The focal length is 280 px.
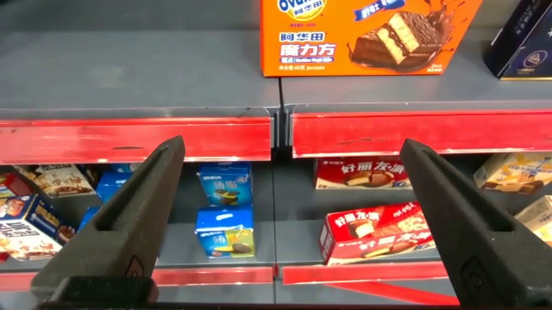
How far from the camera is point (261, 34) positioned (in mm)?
248

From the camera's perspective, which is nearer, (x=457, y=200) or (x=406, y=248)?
(x=457, y=200)

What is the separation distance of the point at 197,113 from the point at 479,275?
22.5 centimetres

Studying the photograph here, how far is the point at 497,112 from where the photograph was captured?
0.25m

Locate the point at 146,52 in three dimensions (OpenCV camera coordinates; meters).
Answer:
(-0.140, -0.111, 0.305)

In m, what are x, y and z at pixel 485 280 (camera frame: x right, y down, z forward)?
(0.056, 0.033, 0.074)

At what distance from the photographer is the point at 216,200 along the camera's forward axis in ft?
2.04

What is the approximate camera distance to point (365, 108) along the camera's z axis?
25.3cm

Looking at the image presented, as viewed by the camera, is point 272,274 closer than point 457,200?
No

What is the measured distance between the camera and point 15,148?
24.8cm

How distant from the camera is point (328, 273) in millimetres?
577

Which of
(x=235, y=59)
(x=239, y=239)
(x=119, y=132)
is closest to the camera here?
(x=119, y=132)

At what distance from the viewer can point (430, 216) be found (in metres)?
0.10

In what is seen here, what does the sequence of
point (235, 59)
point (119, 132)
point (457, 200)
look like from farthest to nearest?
1. point (235, 59)
2. point (119, 132)
3. point (457, 200)

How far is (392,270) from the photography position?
57.1 cm

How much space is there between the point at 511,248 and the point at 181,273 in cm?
58.8

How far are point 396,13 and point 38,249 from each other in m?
0.68

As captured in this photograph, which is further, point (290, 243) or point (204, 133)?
point (290, 243)

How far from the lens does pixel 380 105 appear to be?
252 mm

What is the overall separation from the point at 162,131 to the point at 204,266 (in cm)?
39.7

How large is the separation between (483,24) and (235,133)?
0.34 metres

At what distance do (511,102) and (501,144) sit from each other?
0.04 meters

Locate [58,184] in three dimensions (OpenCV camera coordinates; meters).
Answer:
(-0.469, 0.066, 0.604)
